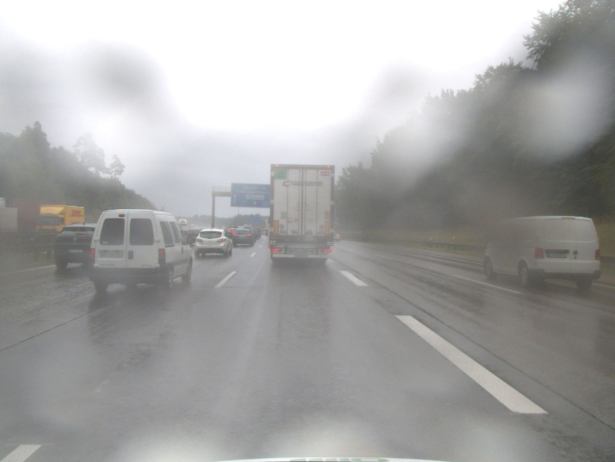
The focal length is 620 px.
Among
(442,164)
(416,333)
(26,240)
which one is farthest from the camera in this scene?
(442,164)

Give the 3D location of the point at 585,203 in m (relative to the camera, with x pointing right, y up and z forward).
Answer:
(22.21, 2.05, 49.52)

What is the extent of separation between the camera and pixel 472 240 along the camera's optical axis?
5194 cm

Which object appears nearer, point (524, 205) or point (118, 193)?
point (118, 193)

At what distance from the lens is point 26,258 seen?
25.4 meters

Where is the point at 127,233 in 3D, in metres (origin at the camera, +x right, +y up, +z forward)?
(-4.01, -0.06, 13.87)

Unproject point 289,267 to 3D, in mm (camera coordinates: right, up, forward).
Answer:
(-730, -1384, 24932)

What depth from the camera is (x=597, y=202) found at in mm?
55969

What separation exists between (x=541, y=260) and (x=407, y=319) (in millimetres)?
7407

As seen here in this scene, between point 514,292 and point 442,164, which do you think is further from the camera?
point 442,164

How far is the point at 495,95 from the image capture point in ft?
211

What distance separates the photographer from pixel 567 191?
52786mm

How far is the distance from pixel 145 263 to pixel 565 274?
1043cm

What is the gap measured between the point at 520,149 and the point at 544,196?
12601 millimetres

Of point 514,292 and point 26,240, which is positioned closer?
point 514,292

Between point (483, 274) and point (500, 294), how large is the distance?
24.4 feet

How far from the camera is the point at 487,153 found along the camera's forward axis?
63.4m

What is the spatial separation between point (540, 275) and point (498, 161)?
5495 cm

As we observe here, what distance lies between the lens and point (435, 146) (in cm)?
7820

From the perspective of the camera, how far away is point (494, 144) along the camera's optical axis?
216 ft

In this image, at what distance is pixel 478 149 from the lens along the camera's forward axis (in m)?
65.8

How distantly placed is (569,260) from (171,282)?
1003 cm

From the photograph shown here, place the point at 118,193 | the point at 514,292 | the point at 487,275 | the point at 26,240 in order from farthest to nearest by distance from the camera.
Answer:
the point at 26,240 > the point at 487,275 > the point at 514,292 > the point at 118,193
